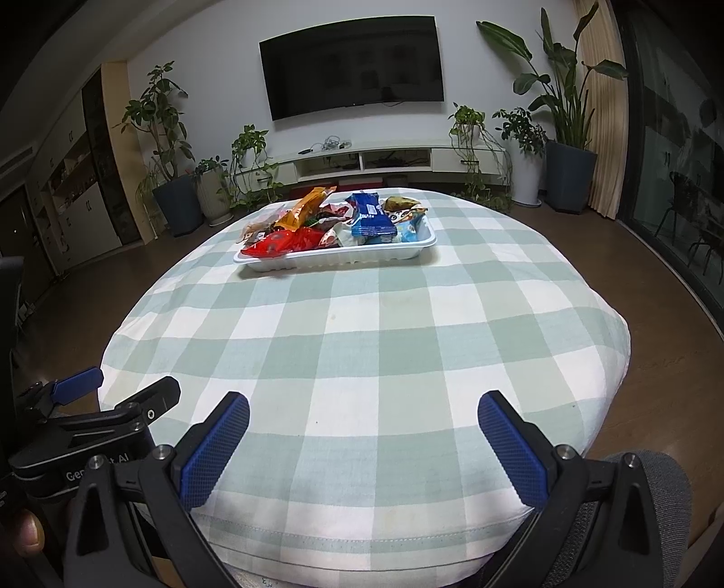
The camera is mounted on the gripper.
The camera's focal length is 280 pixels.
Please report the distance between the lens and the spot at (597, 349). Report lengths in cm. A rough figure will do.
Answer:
19 centimeters
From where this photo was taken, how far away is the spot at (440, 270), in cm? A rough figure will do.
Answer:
32 centimeters
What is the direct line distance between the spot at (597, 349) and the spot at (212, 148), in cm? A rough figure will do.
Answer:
263 centimeters
